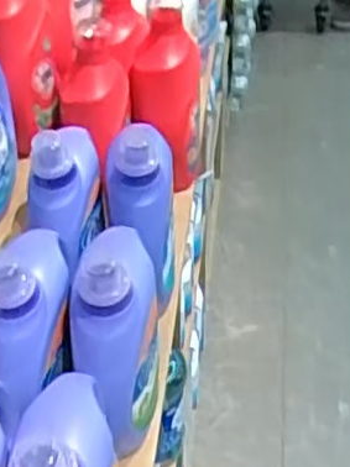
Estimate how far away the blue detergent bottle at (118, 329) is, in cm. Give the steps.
Endpoints: (115, 225), (120, 459)
Actual size ≈ 27.4 cm
Size in the image = √((120 - 115)² + (459 - 225)²) = 234 px
Focal length ≈ 840 px
Distance = focal length × actual size / size in the image = 840 × 27.4 / 234 = 98.4 cm
